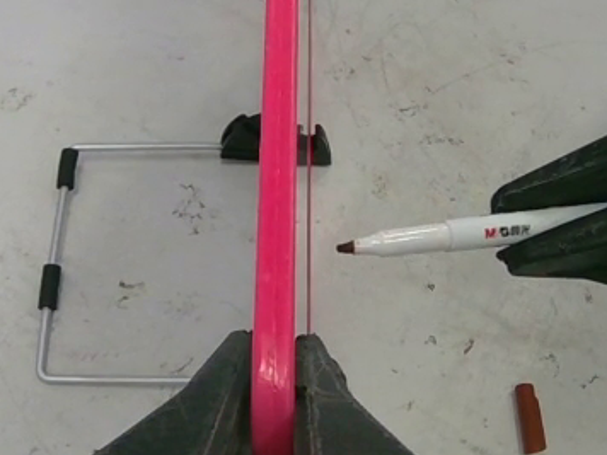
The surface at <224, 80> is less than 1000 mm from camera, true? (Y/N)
Y.
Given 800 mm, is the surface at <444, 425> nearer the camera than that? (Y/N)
Y.
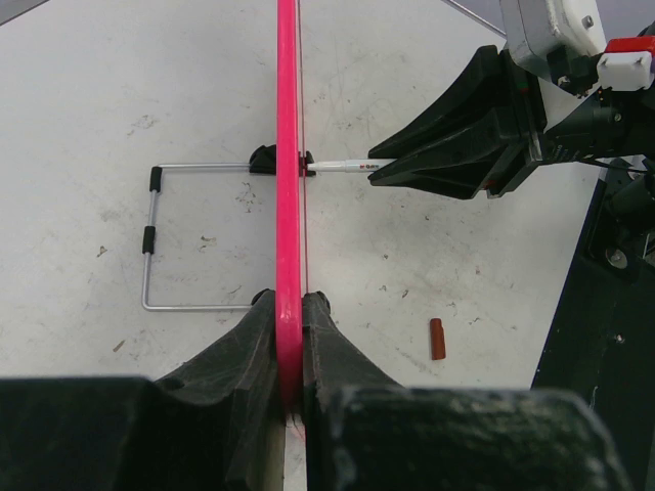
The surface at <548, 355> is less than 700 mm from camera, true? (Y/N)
Y.
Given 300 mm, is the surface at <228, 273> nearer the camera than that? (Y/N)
N.
